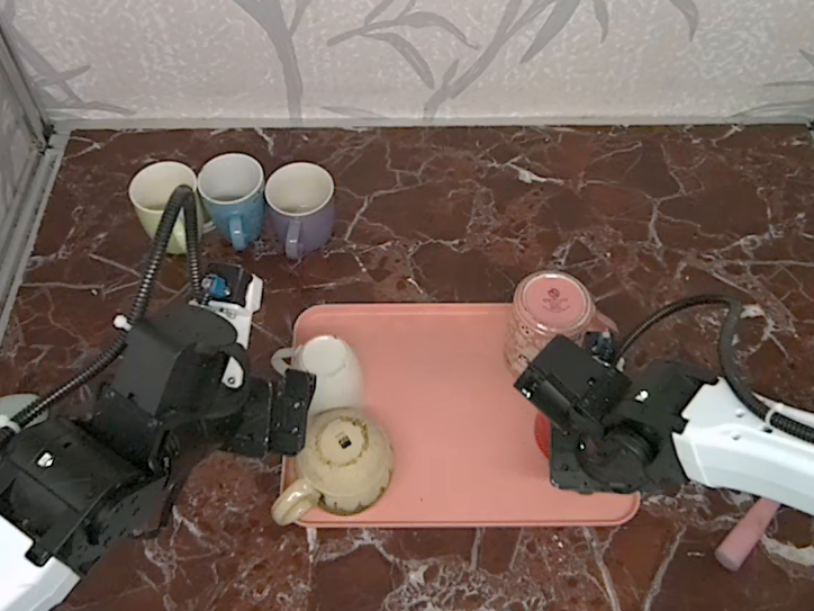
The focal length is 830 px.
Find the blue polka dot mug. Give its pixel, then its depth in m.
(231, 183), 1.077 m
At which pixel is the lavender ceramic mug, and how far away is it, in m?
(303, 196), 1.085 m
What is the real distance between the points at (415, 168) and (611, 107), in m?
0.328
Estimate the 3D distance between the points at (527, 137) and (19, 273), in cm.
73.2
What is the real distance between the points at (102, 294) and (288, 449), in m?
0.498
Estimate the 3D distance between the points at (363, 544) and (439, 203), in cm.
46.6
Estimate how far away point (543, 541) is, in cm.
85.8
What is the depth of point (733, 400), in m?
0.578
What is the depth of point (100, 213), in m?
1.149
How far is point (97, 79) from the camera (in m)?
1.225
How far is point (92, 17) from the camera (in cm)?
113.1
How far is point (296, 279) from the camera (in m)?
1.072
